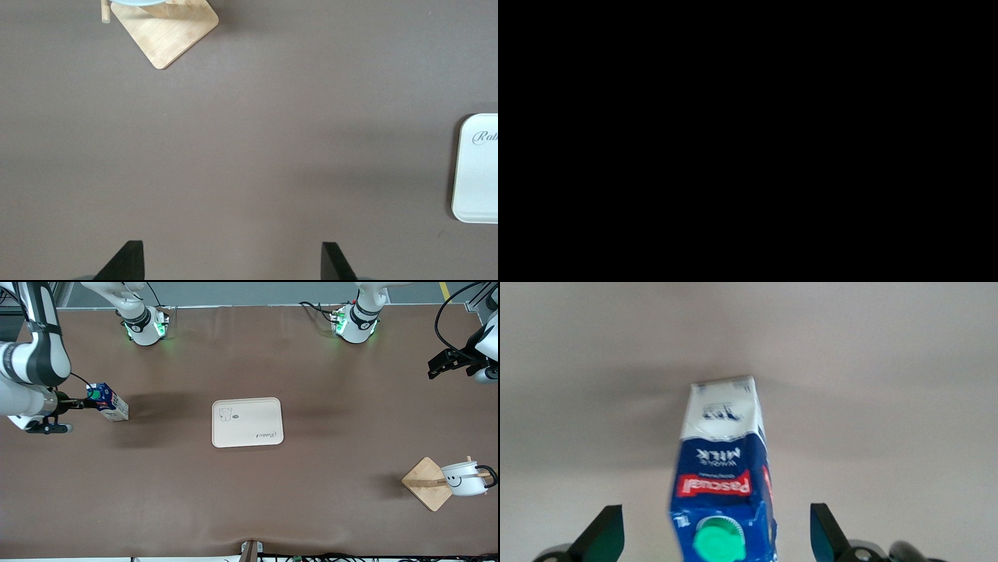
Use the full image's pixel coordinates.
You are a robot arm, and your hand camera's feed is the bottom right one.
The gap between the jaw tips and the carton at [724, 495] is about 0.065 metres.
